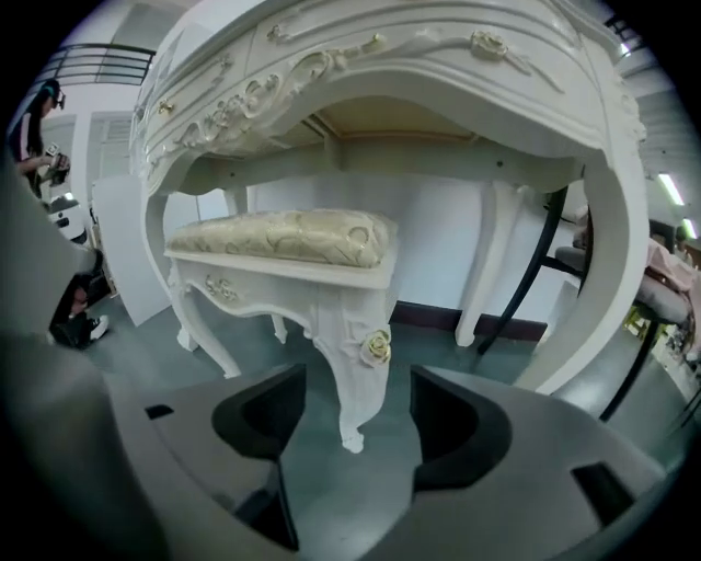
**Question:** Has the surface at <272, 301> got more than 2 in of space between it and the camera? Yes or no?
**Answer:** Yes.

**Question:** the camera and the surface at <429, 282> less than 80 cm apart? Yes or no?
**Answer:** Yes.

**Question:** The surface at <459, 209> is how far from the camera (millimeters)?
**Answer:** The depth is 428 mm.

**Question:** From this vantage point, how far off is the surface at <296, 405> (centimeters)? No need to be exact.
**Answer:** 8 cm, roughly.

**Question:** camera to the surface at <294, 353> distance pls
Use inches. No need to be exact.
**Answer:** Approximately 21 in.

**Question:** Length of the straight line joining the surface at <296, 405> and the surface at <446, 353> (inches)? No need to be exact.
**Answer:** Estimated: 24 in.

